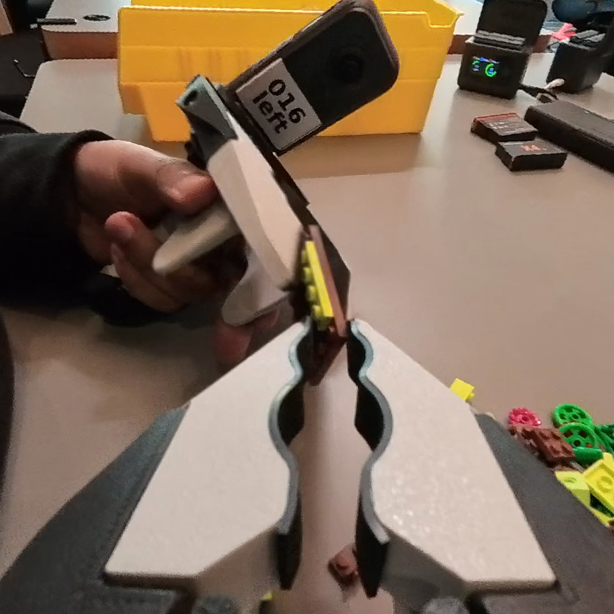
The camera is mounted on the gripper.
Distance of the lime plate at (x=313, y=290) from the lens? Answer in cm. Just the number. 13.7
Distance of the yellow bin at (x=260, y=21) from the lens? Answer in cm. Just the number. 39.2
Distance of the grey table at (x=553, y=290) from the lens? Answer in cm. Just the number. 29.6
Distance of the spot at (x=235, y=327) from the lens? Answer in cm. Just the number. 20.5
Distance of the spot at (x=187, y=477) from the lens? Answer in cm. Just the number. 7.7
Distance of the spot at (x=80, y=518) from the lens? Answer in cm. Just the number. 7.0
